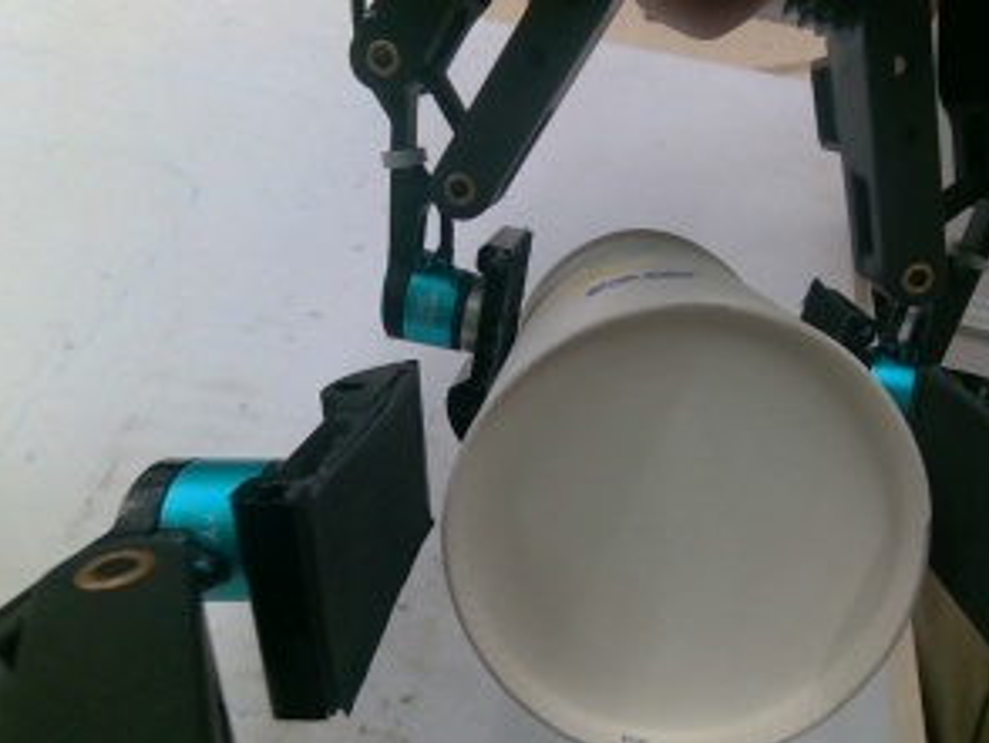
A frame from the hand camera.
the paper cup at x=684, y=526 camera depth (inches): 3
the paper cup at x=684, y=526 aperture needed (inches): 2
